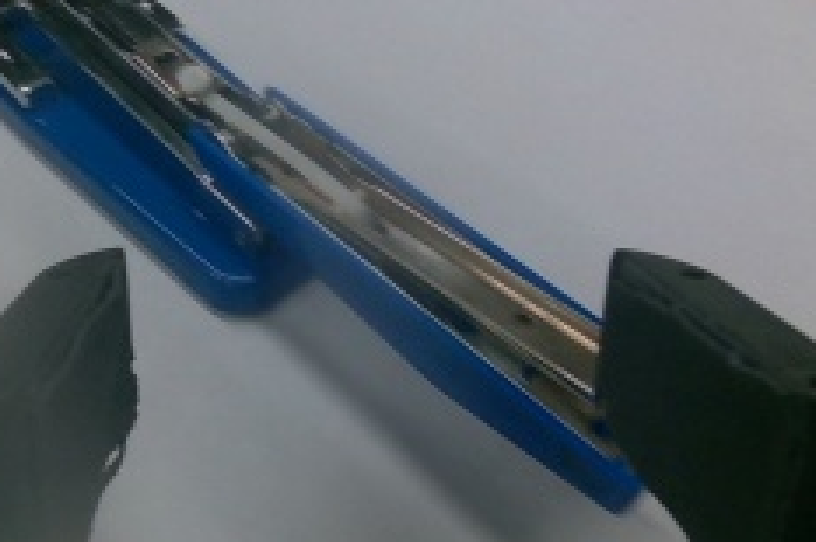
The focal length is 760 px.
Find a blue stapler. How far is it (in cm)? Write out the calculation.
Location: (253, 201)
Edges: (236, 312), (356, 149)
Size in the image = √((356 − 236)² + (312 − 149)²) = 202 px
True size ≈ 4.5 cm
Distance from the camera = focal length × true size ÷ size in the image = 760 × 4.5 ÷ 202 = 16.9 cm
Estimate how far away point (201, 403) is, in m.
0.161
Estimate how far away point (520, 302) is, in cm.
13.5
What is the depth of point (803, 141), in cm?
22.1
